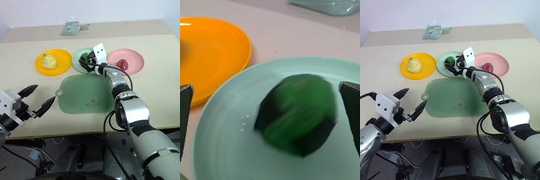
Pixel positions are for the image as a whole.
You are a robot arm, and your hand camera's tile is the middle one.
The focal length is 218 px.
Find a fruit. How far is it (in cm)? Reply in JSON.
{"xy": [299, 115], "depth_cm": 13.9}
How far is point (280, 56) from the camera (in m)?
0.262
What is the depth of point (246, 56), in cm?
25.0
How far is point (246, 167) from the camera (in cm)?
15.2
